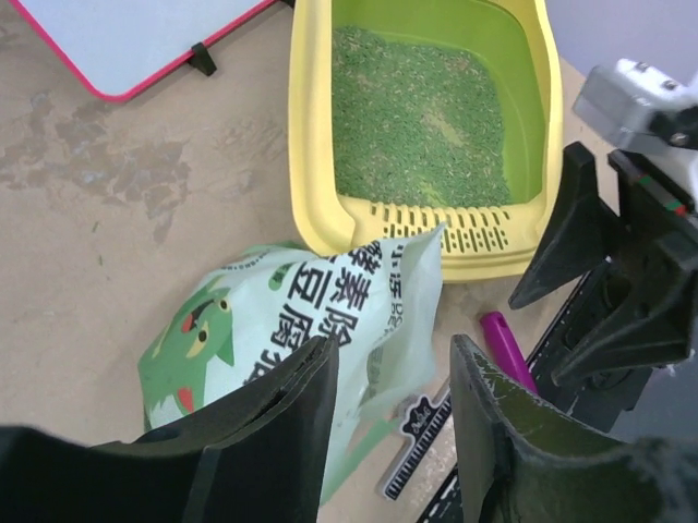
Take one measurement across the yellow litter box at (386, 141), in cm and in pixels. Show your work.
Actual size ≈ 26.5 cm
Endpoints: (289, 141), (562, 141)
Apparent size = 562 − 289 = 273 px
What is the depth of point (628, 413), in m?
0.522
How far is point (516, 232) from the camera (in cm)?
45.2
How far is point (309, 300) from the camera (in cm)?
30.0
